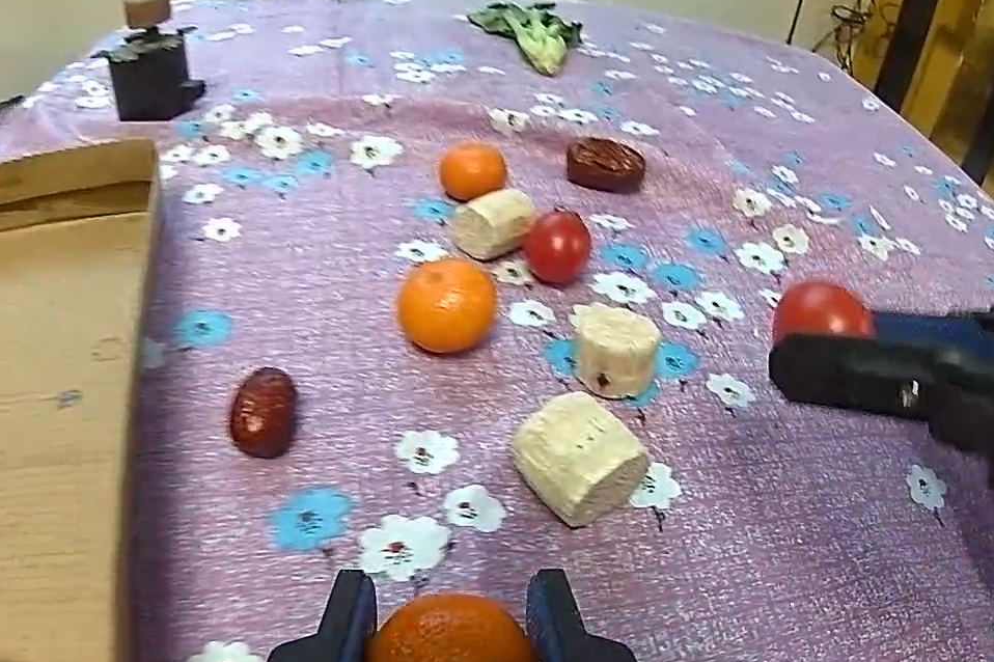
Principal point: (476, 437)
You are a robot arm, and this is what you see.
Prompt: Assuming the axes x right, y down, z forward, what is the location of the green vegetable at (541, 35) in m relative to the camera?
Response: 0.079, -0.332, 0.472

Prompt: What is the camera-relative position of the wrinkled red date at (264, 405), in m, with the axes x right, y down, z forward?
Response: -0.057, -0.006, 0.193

